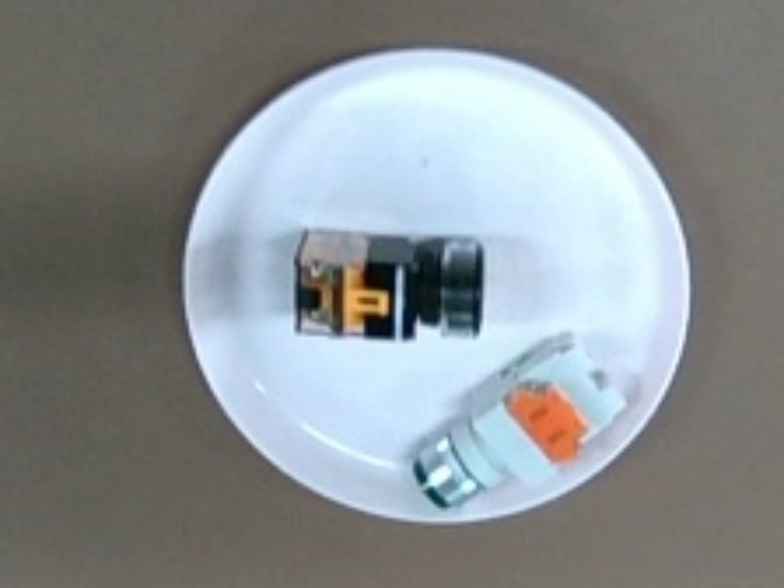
The plate has a width of 18.3 cm.
